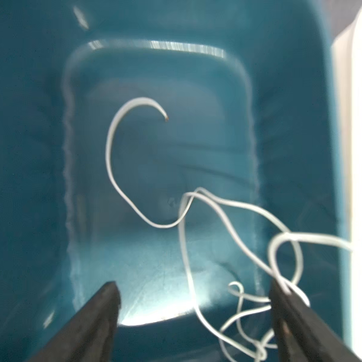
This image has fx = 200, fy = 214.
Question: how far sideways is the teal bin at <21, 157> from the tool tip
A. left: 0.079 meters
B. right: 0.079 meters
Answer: A

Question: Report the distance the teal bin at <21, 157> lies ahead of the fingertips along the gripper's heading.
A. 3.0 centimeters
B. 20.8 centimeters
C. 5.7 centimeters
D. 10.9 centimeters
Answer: A

